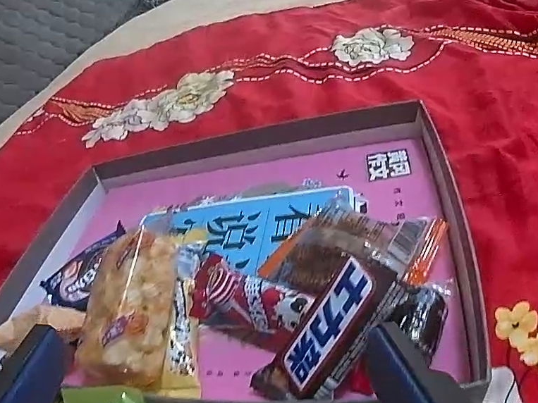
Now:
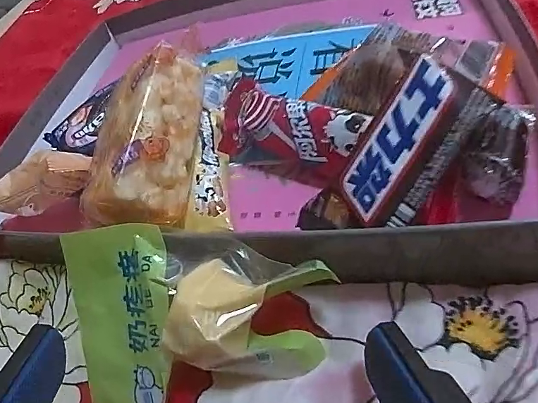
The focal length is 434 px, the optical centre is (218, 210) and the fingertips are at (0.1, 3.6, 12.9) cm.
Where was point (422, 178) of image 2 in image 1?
[345, 358]
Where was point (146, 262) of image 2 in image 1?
out of view
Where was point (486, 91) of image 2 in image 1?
[402, 284]
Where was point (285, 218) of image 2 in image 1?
[242, 377]
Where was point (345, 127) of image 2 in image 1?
[291, 308]
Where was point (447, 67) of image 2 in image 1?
[377, 253]
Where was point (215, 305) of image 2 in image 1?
out of view
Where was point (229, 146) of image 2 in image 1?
[199, 311]
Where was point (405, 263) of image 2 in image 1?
out of view
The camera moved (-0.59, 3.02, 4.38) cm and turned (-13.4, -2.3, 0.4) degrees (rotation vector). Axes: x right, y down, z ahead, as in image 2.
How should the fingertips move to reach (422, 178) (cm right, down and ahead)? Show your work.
Match in image 1: (345, 358)
Lens distortion: too large to triangulate
Depth by eye ≈ 12.4 cm
Right of the camera ≈ 6.4 cm
Down from the camera ≈ -1.0 cm
Offset = (right, down, depth) - fingertips = (6.4, -1.0, 12.4) - (0.1, 3.6, 12.9) = (6.3, -4.6, -0.5) cm
Between the fingers? no
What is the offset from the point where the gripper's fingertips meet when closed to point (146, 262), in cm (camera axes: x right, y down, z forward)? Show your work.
Match in image 1: out of view, so can't triangulate
Depth by eye ≈ 14.5 cm
Right of the camera = (x - centre x) * depth / focal length = (146 - 218) * 14.5 / 434 = -2.4 cm
Down from the camera = (y - centre y) * depth / focal length = (262 - 210) * 14.5 / 434 = 1.7 cm
Offset = (right, down, depth) - fingertips = (-2.4, 1.7, 14.5) - (0.1, 3.6, 12.9) = (-2.5, -1.9, 1.6) cm
Between the fingers? no
